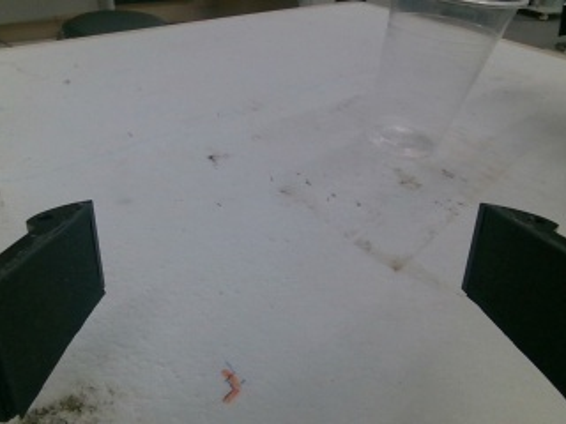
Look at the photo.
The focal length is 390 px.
What is the true 3D distance from the surface at (x=421, y=317) to the surface at (x=556, y=327)? Just about 88 mm.
Are the camera and the surface at (x=354, y=221) more than 410 mm apart? No
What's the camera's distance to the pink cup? I don't see any pink cup in this image.
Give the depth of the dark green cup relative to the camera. I don't see a dark green cup.
At which pixel can you see the cup, and how far away, in millimetres? (x=432, y=75), 233 mm
